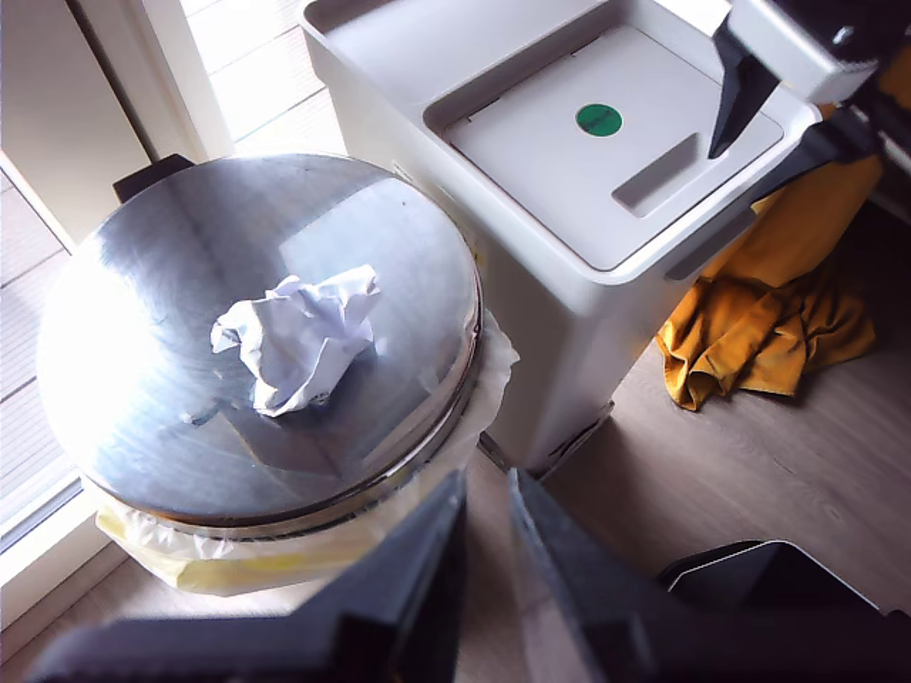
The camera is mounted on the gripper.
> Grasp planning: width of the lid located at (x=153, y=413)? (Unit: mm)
about 280 mm
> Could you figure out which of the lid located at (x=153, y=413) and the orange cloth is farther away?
the orange cloth
